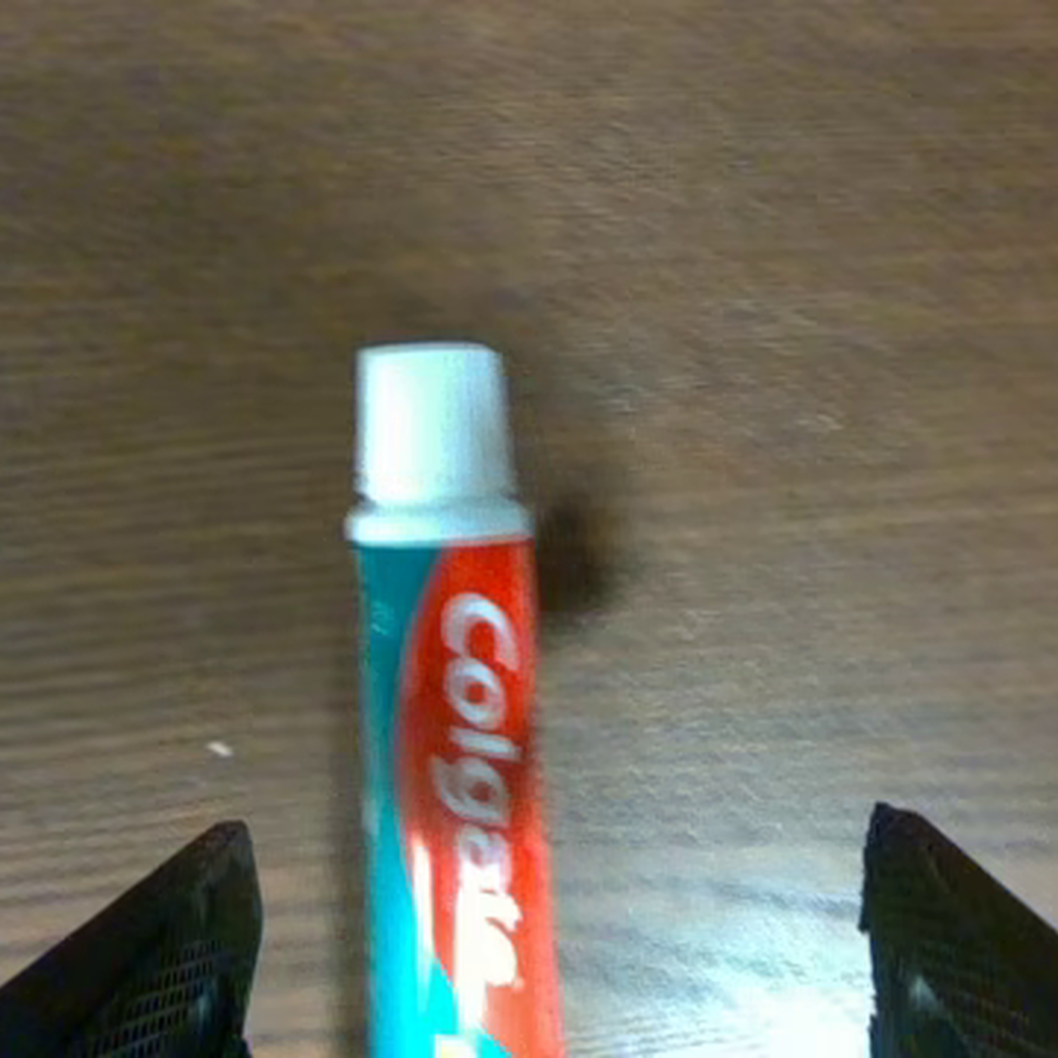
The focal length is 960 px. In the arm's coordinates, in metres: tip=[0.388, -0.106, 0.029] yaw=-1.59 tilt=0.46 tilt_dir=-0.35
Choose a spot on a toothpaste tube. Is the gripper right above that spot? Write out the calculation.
Toothpaste tube: at (465, 985)
Where the gripper would land: (502, 824)
Gap right in the picture ≈ -0.004 m
Gap up in the picture ≈ -0.020 m
Picture right, in the arm's axes = (cos(yaw), sin(yaw)) = (cos(-1.59), sin(-1.59)) = (-0.019, -1.000)
Picture up, in the arm's axes = (-sin(yaw), cos(yaw)) = (1.000, -0.019)
Move = gap right × picture right + gap up × picture up = -0.004 × (-0.019, -1.000) + (-0.020) × (1.000, -0.019) = (-0.020, 0.004) m
New position = tip + move = (0.388, -0.106) + (-0.020, 0.004) = (0.368, -0.102) m
Length of the move = √((-0.020)² + 0.004²) = 0.02040 m
Lined up (within 0.02 m)? 0.02040 ≥ 0.02, so no
